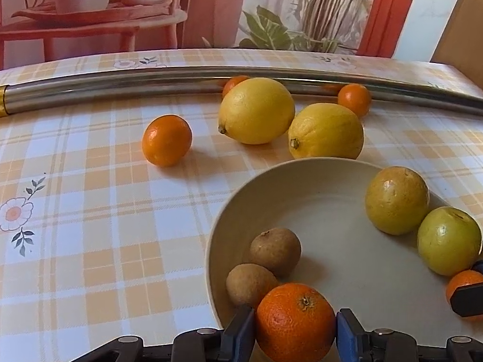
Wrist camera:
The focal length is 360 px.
### How wide must the gripper open to fit around the yellowish fruit near x=396, y=202?
(A) 2.3cm
(B) 1.6cm
(C) 4.5cm
(D) 3.2cm
C

### As seen in the photo, which lies farther from the camera: the bowl or the orange near x=295, y=326?
(A) the bowl
(B) the orange
A

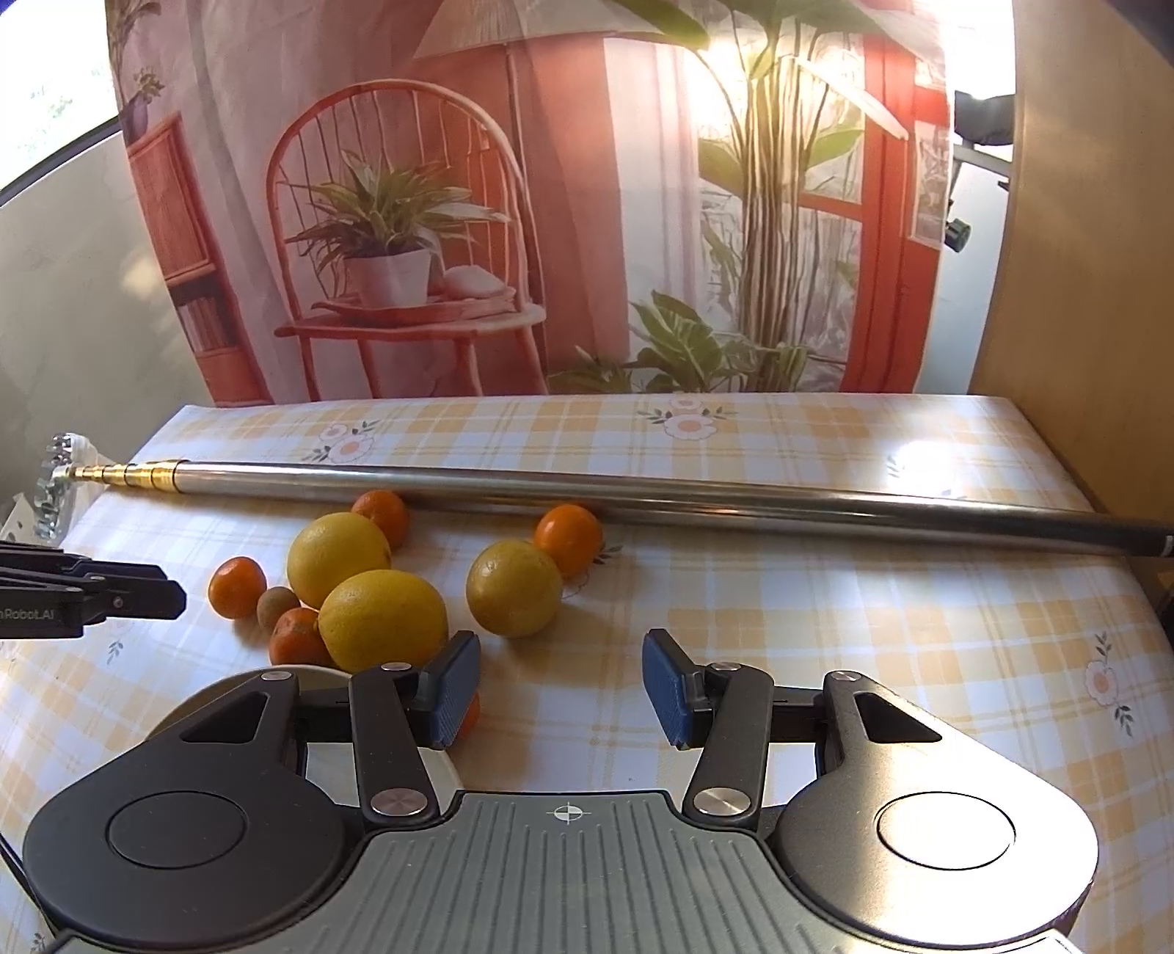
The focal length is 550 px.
### How wide must the gripper open to fit around the yellow-green round fruit near x=515, y=584?
(A) 4.4cm
(B) 2.2cm
(C) 8.8cm
A

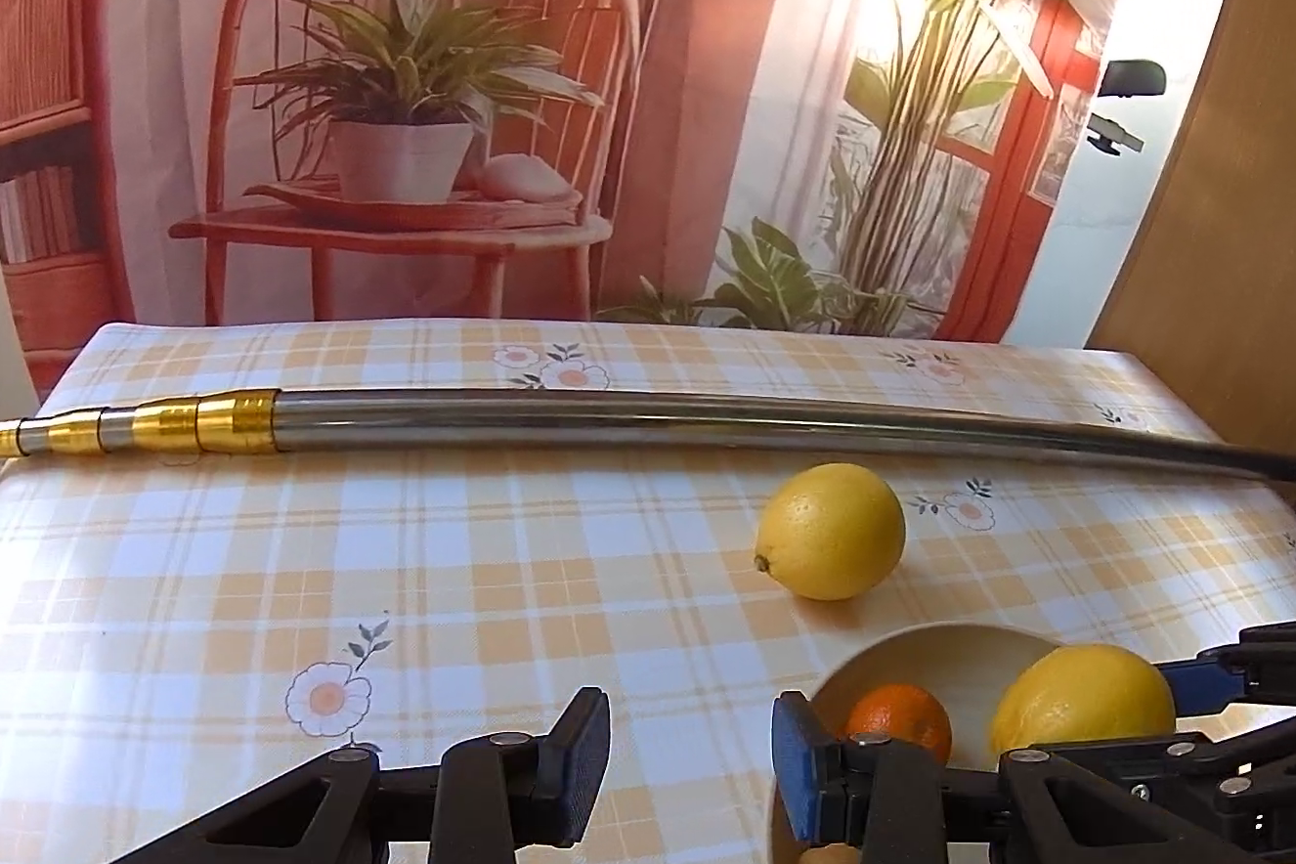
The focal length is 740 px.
### How wide must the gripper open to fit around the lemon near x=833, y=531?
(A) 16.0cm
(B) 3.3cm
(C) 5.6cm
(D) 9.5cm
C

